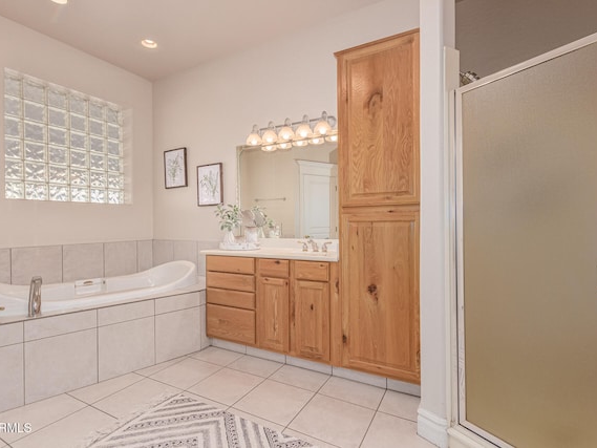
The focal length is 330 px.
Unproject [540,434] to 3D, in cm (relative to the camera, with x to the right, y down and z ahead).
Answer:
(96, 83, 133)

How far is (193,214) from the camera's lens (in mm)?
3673

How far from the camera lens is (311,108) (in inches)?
115

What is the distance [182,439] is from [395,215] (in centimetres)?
170

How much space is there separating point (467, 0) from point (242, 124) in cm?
216

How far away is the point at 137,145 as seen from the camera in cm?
384

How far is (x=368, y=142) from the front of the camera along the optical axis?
214 cm

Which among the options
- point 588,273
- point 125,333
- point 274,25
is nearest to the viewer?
point 588,273

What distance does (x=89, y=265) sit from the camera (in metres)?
3.30

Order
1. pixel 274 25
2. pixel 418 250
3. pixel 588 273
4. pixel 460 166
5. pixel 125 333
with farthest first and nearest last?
pixel 274 25
pixel 125 333
pixel 418 250
pixel 460 166
pixel 588 273

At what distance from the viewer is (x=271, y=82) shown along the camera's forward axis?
3.17 metres

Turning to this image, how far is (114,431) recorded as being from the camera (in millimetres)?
1731

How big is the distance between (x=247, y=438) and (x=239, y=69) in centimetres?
316

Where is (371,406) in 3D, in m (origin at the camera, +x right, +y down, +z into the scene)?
(0.45, 1.11, 2.02)

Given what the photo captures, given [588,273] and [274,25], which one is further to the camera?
[274,25]

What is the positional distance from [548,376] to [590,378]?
0.14m

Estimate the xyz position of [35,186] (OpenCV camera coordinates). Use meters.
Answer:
(-2.40, -0.34, 2.97)

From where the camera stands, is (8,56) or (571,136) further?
(8,56)

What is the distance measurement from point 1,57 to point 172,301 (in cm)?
250

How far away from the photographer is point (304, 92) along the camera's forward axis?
9.74 ft

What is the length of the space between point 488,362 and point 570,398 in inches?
12.7

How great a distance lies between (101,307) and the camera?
7.72ft

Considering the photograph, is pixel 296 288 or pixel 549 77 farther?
pixel 296 288
